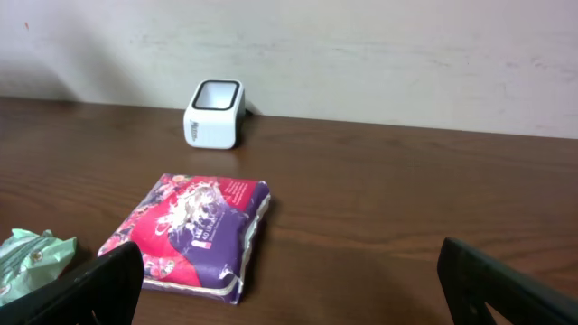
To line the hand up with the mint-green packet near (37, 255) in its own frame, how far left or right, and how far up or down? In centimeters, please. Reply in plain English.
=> It's 22.3 cm to the left and 11.3 cm down.
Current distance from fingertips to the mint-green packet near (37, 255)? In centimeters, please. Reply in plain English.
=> That's about 28.0 cm.
